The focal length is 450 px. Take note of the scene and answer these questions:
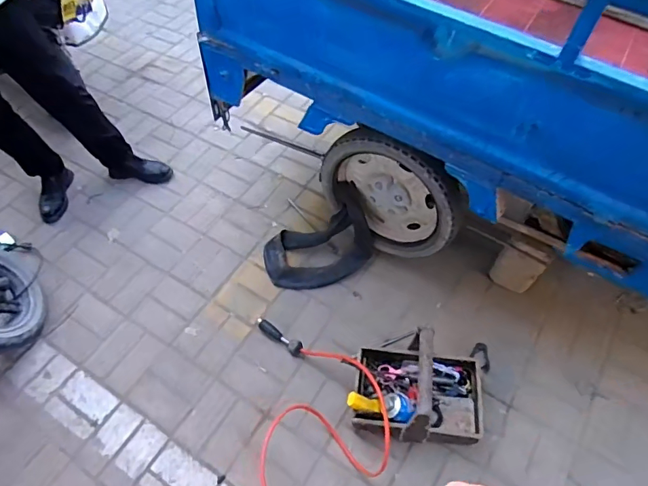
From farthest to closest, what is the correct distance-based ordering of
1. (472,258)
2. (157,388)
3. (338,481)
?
(472,258)
(157,388)
(338,481)

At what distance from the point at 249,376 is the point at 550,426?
881mm

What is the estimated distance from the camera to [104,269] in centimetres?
159.4

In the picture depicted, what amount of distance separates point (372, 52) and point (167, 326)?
1.031 metres

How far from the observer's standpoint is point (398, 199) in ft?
4.441

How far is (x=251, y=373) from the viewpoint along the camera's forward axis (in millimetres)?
1377

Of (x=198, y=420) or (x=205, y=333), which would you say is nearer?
(x=198, y=420)

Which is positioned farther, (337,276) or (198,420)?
(337,276)

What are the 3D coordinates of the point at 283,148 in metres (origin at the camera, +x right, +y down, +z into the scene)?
(-0.168, -0.388, 1.867)

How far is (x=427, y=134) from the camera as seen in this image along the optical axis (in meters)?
1.067

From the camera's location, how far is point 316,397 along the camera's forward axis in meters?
1.362

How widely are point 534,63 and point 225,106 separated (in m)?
0.942

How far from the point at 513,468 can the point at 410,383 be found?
0.346 m

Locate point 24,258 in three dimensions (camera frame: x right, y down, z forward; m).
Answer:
(-1.006, 0.054, 1.522)

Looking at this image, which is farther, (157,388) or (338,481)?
(157,388)

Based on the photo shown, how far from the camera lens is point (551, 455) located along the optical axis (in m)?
1.244

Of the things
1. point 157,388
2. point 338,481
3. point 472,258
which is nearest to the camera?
point 338,481

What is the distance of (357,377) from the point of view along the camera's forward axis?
1275 millimetres

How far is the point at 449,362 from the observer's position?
131.5 cm

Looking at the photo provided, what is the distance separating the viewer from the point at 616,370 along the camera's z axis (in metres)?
1.334

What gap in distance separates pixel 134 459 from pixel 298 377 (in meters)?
0.497

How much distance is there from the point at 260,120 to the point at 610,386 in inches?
63.37

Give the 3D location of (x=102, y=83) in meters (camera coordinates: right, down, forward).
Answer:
(-1.055, -0.759, 2.158)
